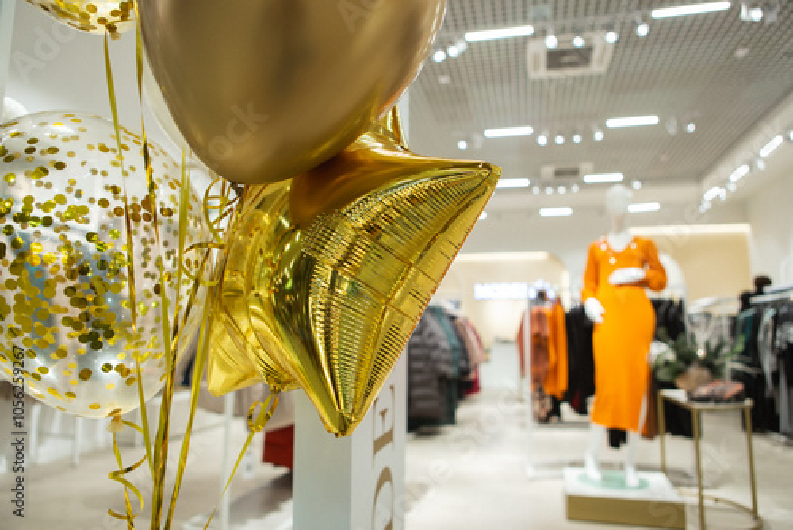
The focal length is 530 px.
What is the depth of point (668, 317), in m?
3.764
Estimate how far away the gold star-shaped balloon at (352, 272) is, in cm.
39.4
